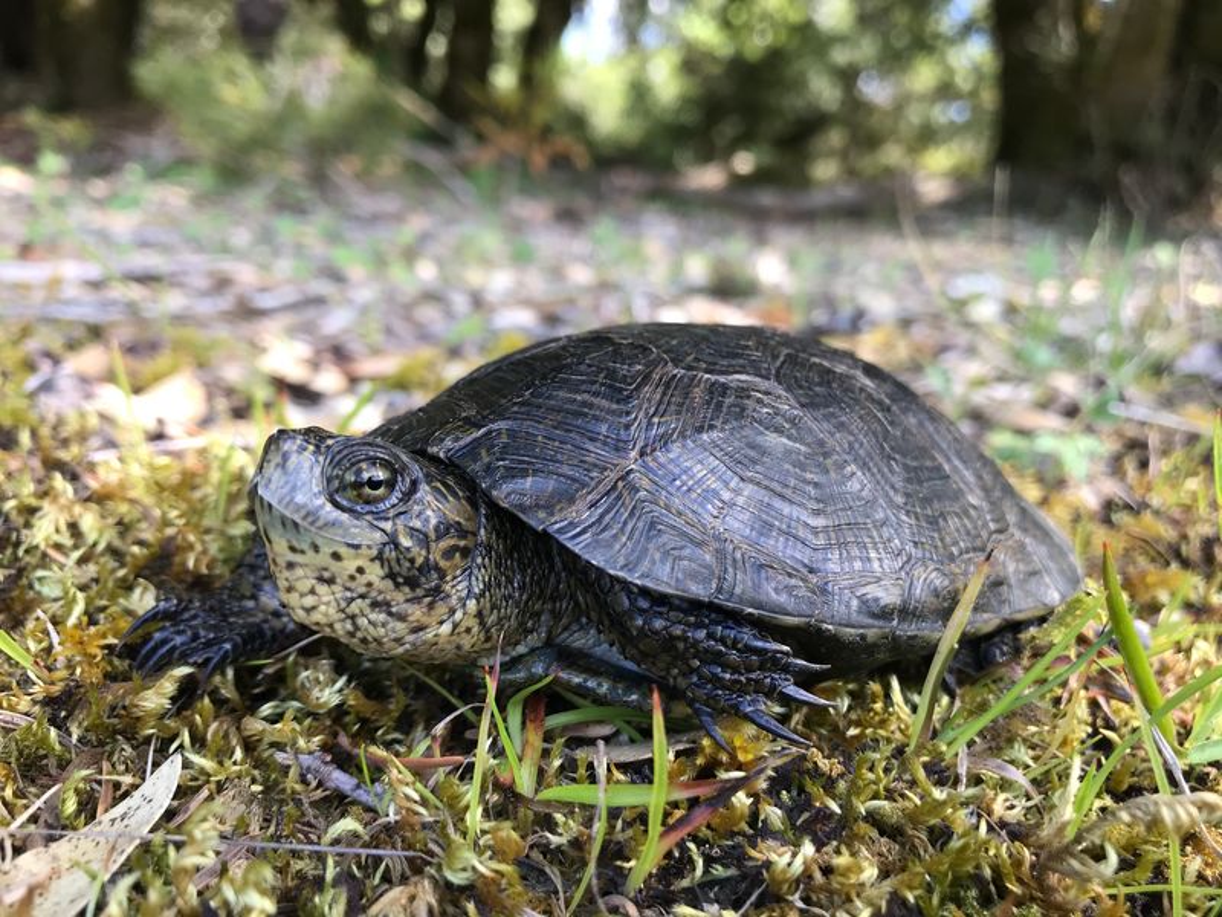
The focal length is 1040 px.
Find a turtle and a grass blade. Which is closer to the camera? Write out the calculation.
Turtle: pixel (634, 531), depth ≈ 17.9 cm
Grass blade: pixel (654, 804), depth ≈ 14.8 cm
Comparison: 14.8 < 17.9
Closer to the camera: grass blade
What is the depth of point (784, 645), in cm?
18.1
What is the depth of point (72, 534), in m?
0.21
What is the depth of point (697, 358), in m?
0.20
